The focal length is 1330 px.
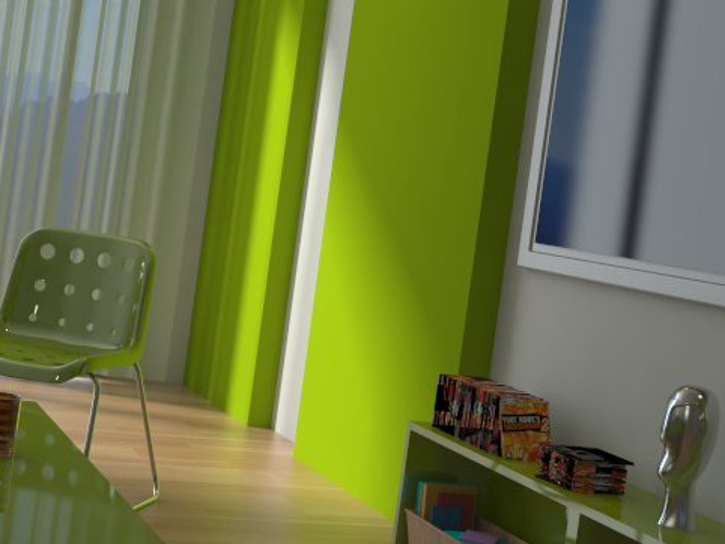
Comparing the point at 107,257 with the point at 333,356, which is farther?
the point at 107,257

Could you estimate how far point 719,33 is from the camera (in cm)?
312

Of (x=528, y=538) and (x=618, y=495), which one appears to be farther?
(x=528, y=538)

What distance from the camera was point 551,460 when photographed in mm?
3202

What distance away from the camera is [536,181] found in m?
3.76

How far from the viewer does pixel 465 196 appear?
3.96 m

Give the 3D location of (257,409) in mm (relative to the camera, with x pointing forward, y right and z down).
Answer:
(5390, -421, 551)

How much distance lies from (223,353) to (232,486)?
147 cm

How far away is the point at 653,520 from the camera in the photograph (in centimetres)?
294

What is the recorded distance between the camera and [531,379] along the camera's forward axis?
3.75 metres

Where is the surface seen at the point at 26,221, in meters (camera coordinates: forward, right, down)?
(5.68, -1.46, -0.21)

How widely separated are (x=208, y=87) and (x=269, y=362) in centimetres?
144

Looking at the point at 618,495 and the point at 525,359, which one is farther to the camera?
the point at 525,359

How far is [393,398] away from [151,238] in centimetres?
201

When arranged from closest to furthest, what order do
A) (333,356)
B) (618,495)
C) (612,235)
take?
(618,495), (612,235), (333,356)

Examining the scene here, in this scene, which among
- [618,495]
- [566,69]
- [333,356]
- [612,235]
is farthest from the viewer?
[333,356]

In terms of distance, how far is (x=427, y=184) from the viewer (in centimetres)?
418

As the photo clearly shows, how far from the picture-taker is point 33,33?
562 centimetres

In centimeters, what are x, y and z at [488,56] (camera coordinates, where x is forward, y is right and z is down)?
(392, 36, -63)

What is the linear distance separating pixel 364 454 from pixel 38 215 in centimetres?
209

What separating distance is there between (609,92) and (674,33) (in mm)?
268

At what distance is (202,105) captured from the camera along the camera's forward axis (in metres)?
5.91

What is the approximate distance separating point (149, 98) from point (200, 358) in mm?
1188
